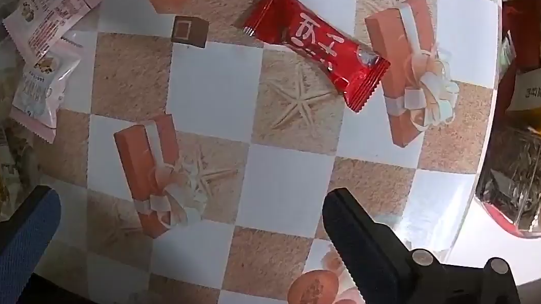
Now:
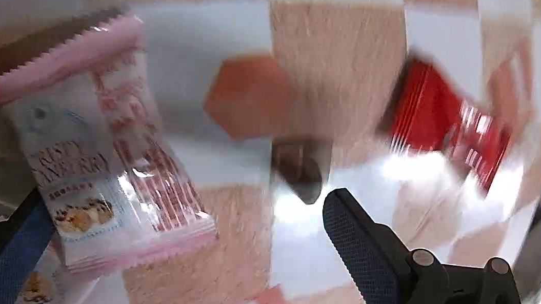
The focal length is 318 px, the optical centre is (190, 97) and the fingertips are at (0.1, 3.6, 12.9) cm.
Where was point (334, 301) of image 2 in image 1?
[210, 152]
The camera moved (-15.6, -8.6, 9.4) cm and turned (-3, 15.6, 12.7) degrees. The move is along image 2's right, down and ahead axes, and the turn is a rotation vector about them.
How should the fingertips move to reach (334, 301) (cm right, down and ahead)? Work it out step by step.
Same point in image 1: (210, 152)
Lens distortion: too large to triangulate
Depth ≈ 10.9 cm
Right of the camera ≈ 6.4 cm
Down from the camera ≈ 9.1 cm
Offset = (right, down, depth) − fingertips = (6.4, 9.1, 10.9) − (0.1, 3.6, 12.9) = (6.3, 5.5, -2.0) cm
Would closing now pinch that exact spot? no
